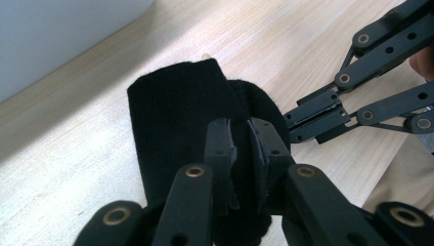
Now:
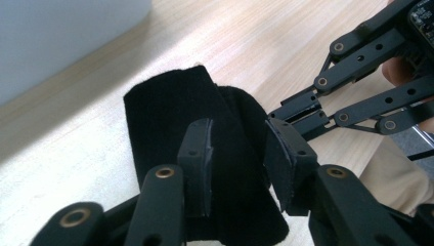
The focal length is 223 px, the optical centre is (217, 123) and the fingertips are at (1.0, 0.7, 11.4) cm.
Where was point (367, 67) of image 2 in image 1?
[397, 59]
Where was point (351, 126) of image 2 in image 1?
[376, 125]
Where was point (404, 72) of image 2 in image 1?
out of view
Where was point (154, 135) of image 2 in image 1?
[159, 132]
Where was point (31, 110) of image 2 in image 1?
[33, 106]
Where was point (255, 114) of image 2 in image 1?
[267, 110]
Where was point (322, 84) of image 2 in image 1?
[344, 81]
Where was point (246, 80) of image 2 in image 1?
[257, 72]
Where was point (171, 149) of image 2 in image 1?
[179, 145]
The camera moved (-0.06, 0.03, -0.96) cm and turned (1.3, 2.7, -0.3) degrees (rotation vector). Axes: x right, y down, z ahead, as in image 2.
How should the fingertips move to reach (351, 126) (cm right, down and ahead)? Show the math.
Same point in image 1: (376, 125)
Lens distortion: small
Corrected for the turn = (376, 125) rotated by (-1.3, -2.7, 0.3) degrees = (361, 131)
Parallax in x = 361 - 351 = 10 px
Pixels from centre = 361 - 217 = 144 px
Depth = (focal length * move right - pixels from centre * move ahead) / parallax = (223 * (-0.06) - 144 * (-0.96)) / 10 = (-13.38 - (-138.24)) / 10 = 124.86 / 10 = 12.5 cm
Right of the camera = (x - centre x) * depth / focal length = (351 - 217) * 12.5 / 223 = 7.5 cm
Down from the camera = (y - centre y) * depth / focal length = (126 - 123) * 12.5 / 223 = 0.2 cm
From the fingertips = (right, down, depth) - fingertips = (7.5, 0.2, 12.5) - (1.0, 0.7, 11.4) = (6.5, -0.5, 1.1) cm
Between the fingers? no
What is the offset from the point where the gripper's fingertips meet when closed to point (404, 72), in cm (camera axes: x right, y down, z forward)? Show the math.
Same point in image 1: out of view, so can't triangulate
Estimated depth ≈ 14.1 cm
Right of the camera ≈ 12.0 cm
Down from the camera ≈ -3.3 cm
From the fingertips = (right, down, depth) - fingertips = (12.0, -3.3, 14.1) - (1.0, 0.7, 11.4) = (11.0, -4.0, 2.7) cm
Between the fingers? no
